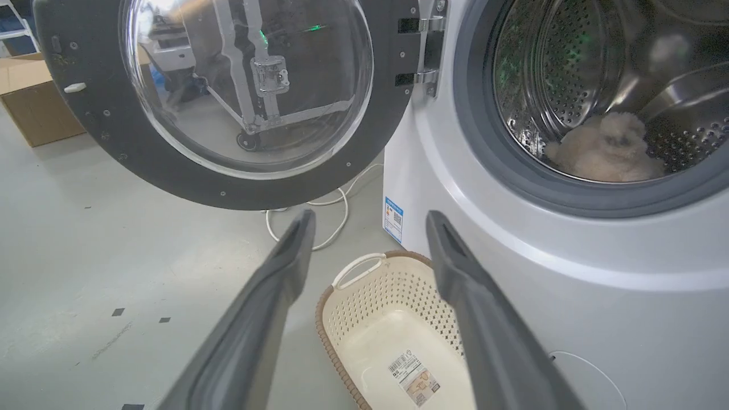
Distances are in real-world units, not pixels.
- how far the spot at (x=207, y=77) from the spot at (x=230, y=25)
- 0.067 m
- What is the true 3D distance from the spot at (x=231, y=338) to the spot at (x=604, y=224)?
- 0.412 m
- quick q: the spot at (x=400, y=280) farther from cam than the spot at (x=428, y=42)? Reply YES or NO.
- YES
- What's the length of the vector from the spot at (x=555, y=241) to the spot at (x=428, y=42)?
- 0.343 m
